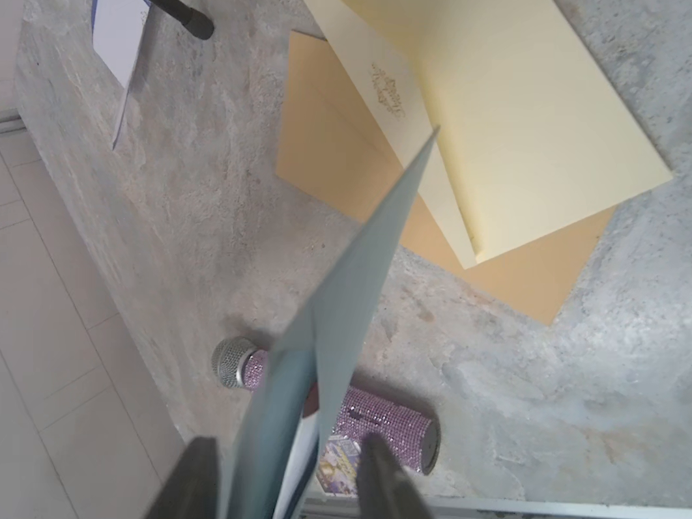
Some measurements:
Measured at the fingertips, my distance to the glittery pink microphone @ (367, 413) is 28 centimetres.
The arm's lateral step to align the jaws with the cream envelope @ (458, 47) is 10 centimetres to the right.
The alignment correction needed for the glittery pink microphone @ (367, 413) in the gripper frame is 6 centimetres to the right and 21 centimetres down.
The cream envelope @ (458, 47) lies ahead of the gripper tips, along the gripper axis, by 19 centimetres.
